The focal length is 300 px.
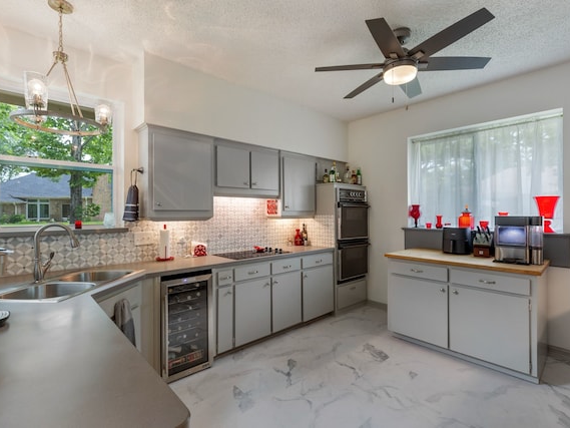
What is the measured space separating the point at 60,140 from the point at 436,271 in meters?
3.58

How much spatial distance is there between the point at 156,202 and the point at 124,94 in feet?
3.58

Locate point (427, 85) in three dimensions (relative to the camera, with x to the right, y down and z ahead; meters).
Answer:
(1.57, -1.41, 3.23)

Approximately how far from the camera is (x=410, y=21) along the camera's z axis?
215cm

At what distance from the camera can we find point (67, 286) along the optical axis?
2053 mm

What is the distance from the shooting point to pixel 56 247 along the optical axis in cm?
243

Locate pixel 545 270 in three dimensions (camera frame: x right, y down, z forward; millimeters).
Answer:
(2328, 500, 2596)

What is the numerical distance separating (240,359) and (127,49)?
9.61 ft

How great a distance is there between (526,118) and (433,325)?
234 centimetres

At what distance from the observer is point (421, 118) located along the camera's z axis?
3.75m

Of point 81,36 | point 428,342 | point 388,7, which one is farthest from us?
point 428,342

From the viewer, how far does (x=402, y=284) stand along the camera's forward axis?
3.08 m

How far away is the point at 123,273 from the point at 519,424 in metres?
2.95

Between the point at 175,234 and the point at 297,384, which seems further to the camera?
the point at 175,234

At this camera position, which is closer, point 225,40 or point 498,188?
point 225,40

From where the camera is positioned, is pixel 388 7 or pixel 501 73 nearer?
pixel 388 7

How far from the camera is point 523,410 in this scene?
2.00 meters

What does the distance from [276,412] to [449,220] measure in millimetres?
2914

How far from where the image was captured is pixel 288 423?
1.93 m

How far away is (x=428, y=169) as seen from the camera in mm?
3824

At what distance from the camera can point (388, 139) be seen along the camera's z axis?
4.08m

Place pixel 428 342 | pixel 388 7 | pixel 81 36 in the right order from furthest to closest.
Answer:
pixel 428 342 > pixel 81 36 > pixel 388 7

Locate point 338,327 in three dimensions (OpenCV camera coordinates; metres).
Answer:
(0.63, 1.34, 3.49)
